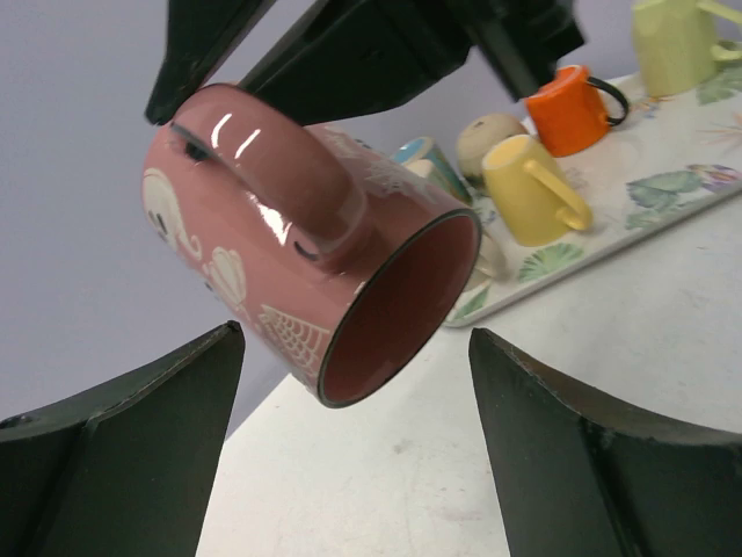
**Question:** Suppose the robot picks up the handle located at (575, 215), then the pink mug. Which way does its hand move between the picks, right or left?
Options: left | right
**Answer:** left

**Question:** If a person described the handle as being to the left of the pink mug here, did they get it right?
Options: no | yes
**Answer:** no

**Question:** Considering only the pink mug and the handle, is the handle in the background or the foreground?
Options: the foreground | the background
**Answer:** the background

